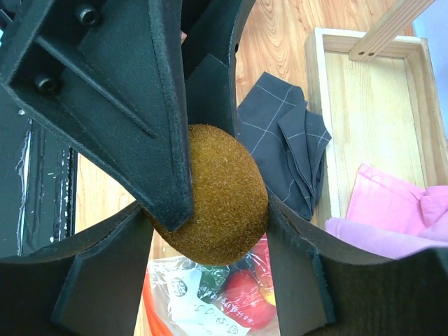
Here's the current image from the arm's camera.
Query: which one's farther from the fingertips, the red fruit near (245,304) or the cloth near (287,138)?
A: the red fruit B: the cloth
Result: B
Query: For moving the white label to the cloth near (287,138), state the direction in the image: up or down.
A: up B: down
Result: A
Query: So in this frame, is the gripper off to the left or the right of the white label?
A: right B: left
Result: A
